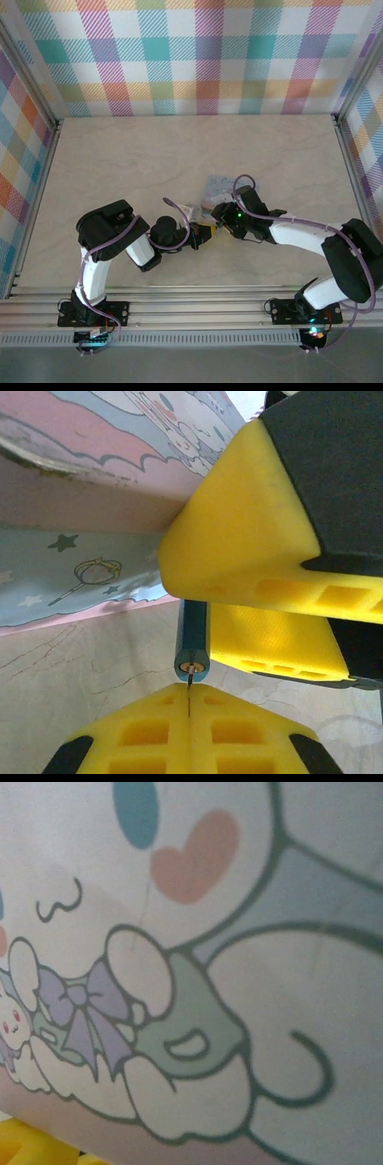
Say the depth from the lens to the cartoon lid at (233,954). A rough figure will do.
approximately 4 centimetres
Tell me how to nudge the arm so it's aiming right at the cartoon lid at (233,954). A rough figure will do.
right 1 centimetre and up 6 centimetres
